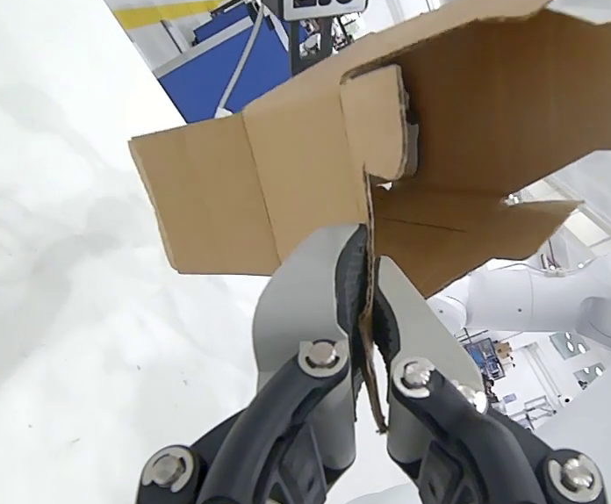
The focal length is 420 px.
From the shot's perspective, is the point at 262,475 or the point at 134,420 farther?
the point at 134,420

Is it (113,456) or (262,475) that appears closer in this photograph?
(262,475)

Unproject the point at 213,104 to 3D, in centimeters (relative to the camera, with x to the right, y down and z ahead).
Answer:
(-24.4, -39.5, 117.7)

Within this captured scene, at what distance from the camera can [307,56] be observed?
0.314 meters

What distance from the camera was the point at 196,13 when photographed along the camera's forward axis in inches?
133.32

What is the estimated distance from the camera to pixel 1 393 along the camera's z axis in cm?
24.9

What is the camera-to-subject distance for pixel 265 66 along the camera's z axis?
112.1cm

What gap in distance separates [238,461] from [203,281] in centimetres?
43.6

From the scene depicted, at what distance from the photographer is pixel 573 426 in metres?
0.388

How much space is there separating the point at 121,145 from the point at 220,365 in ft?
0.830

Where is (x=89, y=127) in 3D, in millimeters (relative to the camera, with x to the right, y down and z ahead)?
(-205, -118, 428)

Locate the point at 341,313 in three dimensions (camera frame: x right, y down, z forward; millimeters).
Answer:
(9, 15, 104)

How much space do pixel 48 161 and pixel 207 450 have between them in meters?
0.356

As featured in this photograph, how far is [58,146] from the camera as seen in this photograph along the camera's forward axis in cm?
38.1

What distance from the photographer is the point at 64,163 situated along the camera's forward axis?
379mm

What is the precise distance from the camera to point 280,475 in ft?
0.248

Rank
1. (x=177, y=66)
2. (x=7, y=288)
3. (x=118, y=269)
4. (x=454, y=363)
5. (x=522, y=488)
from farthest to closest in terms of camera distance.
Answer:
(x=177, y=66)
(x=118, y=269)
(x=7, y=288)
(x=454, y=363)
(x=522, y=488)

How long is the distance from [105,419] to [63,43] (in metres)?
0.369

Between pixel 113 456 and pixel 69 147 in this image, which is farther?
pixel 69 147

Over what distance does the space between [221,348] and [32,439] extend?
231 mm

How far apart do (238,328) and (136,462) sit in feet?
0.739

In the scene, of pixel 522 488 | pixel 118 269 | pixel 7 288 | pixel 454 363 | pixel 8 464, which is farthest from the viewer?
pixel 118 269

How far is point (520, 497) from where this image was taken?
61 millimetres
